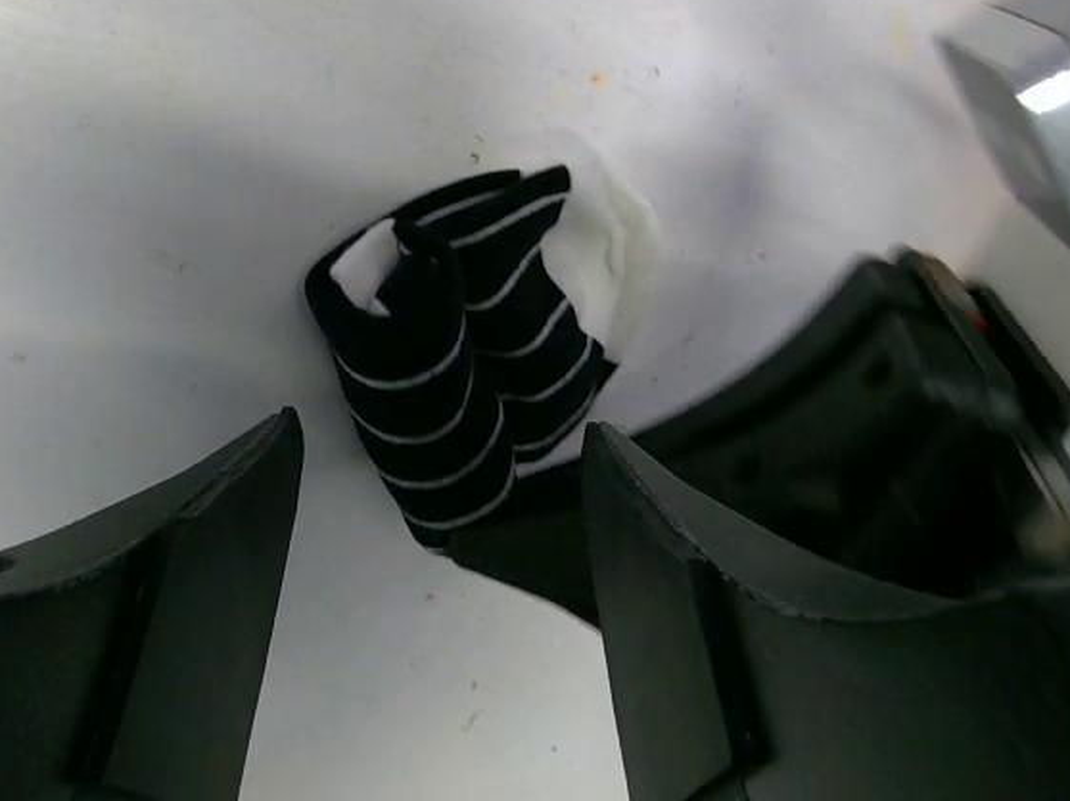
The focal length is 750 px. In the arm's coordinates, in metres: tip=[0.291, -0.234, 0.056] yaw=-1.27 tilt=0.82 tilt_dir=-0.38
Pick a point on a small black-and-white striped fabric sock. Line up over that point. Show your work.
Small black-and-white striped fabric sock: at (470, 368)
Spot straight below the gripper: (379, 396)
Gap right in the picture ≈ 0.023 m
Gap up in the picture ≈ 0.003 m
Picture right, in the arm's axes = (cos(yaw), sin(yaw)) = (cos(-1.27), sin(-1.27)) = (0.296, -0.955)
Picture up, in the arm's axes = (-sin(yaw), cos(yaw)) = (0.955, 0.296)
Move = gap right × picture right + gap up × picture up = 0.023 × (0.296, -0.955) + 0.003 × (0.955, 0.296) = (0.010, -0.021) m
New position = tip + move = (0.291, -0.234) + (0.010, -0.021) = (0.301, -0.255) m
Length of the move = √(0.010² + (-0.021)²) = 0.023 m
Lined up already (within 0.02 m)? 0.023 ≥ 0.02, so no
